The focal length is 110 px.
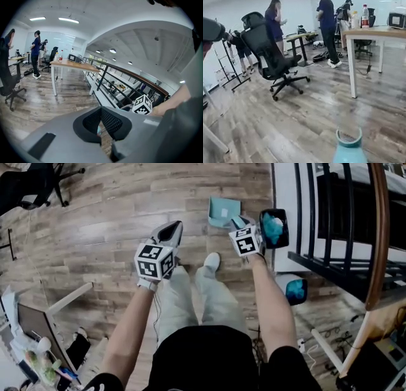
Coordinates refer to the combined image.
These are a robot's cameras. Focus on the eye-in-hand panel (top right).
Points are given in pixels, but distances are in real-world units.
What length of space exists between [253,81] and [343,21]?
9.141 ft

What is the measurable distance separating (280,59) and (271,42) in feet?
0.783

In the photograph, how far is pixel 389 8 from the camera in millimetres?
2936

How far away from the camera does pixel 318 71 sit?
94.82 inches

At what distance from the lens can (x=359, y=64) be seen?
2232mm

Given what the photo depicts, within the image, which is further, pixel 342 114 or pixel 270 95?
pixel 270 95

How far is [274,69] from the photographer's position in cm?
159.3

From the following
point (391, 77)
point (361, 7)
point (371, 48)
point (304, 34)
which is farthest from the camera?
point (361, 7)

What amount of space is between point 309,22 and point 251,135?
19.930 feet

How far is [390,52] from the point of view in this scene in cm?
267.7

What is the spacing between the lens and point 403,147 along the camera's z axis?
521mm

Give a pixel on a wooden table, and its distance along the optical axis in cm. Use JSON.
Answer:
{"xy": [405, 38], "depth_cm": 57.9}

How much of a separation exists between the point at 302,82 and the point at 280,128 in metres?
1.037

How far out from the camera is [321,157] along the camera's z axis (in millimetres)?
761

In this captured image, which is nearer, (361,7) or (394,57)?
(394,57)

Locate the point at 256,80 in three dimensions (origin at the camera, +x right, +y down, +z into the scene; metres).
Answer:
(-1.268, -0.058, 3.181)

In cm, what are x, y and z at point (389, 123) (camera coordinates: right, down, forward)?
(74.8, 36.7, 76.8)

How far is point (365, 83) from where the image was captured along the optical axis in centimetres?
150.8
